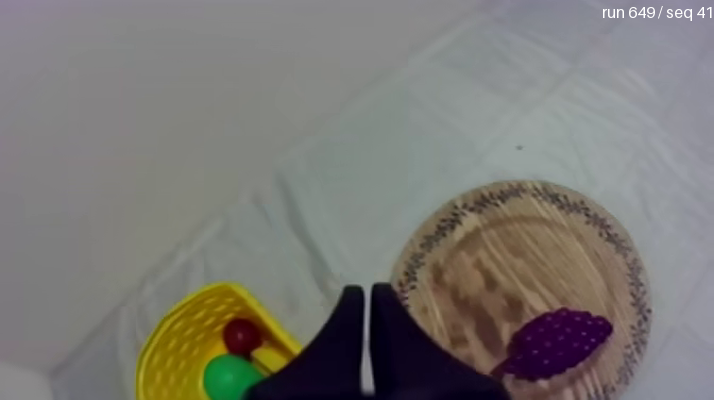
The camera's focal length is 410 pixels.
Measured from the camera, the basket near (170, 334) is 44.7cm away.
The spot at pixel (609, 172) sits 49.4cm from the camera.
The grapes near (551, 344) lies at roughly 38.4cm from the camera.
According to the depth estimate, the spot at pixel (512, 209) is 51.6cm from the camera.
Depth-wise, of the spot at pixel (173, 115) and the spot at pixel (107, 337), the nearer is the spot at pixel (173, 115).
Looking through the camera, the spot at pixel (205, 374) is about 44.8cm away.
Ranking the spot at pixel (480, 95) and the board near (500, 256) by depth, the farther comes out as the spot at pixel (480, 95).
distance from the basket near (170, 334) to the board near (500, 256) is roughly 42.0cm
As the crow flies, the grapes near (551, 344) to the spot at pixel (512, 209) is 19.3cm.
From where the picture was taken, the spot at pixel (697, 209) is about 42.5cm away.
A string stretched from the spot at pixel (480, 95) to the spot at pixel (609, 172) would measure 24.7cm.
